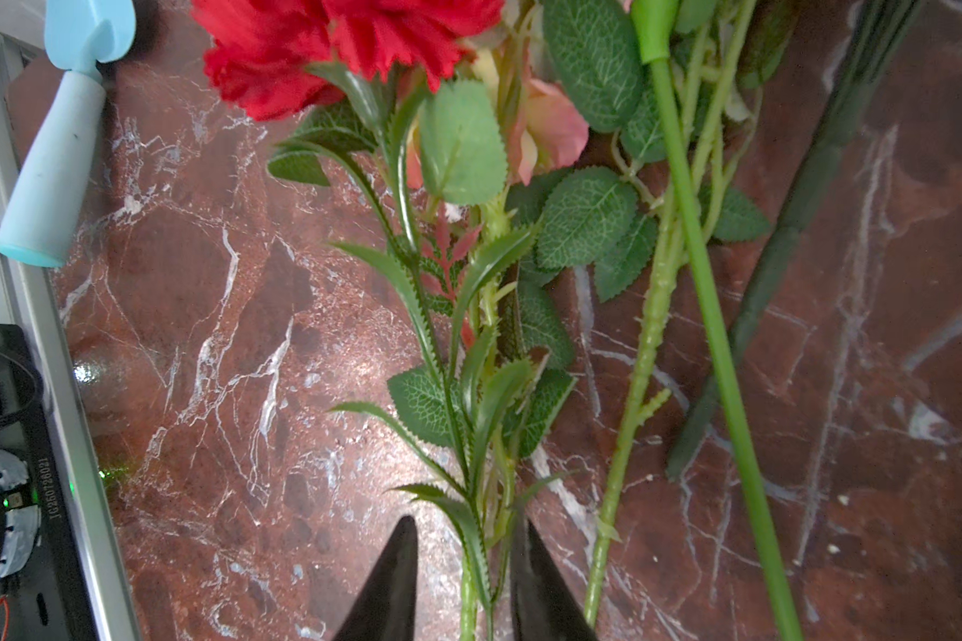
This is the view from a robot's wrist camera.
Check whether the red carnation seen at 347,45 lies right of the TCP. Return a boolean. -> False
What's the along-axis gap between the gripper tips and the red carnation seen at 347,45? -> 2.6 cm
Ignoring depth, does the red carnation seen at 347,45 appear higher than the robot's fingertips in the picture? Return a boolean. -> True
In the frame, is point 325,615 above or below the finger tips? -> Below
